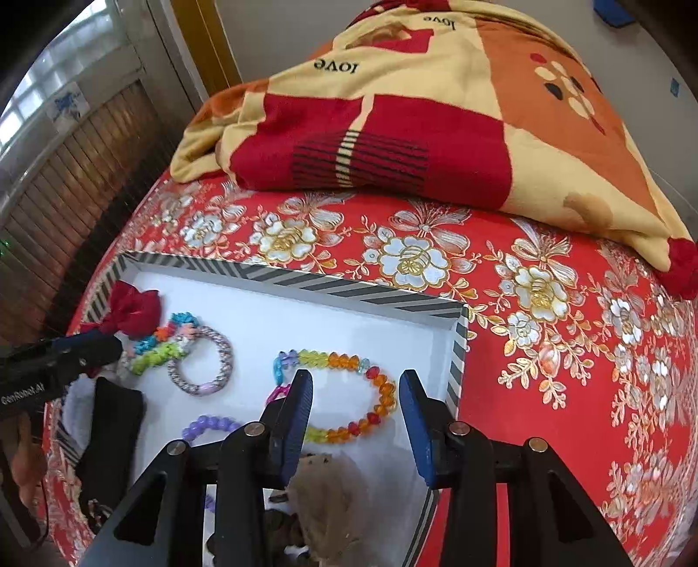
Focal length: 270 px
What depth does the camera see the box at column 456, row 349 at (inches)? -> 5.5 inches.
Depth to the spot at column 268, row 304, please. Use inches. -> 7.5 inches.
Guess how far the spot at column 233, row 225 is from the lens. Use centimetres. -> 24.1 centimetres.
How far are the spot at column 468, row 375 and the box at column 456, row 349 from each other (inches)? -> 1.2 inches.
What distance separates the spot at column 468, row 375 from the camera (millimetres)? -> 155 millimetres.
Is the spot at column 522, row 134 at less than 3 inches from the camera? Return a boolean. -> False
